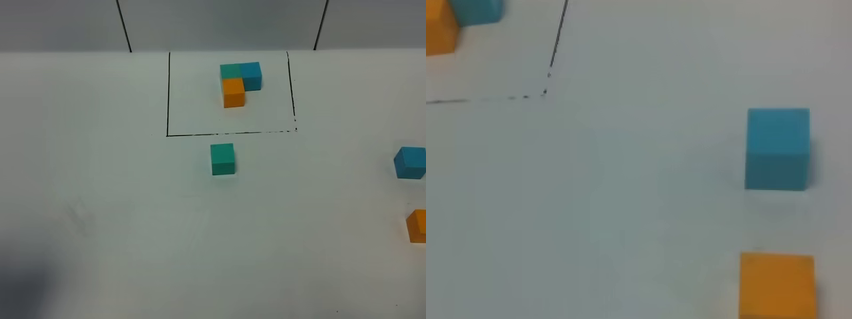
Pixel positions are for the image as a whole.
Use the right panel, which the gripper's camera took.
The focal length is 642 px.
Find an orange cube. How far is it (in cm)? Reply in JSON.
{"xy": [777, 300], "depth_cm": 35.3}
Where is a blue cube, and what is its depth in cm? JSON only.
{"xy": [777, 149], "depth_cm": 41.5}
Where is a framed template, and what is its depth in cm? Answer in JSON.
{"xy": [466, 95], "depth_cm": 55.2}
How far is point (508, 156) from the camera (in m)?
0.500
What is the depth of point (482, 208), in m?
0.471
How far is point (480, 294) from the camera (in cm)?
42.5
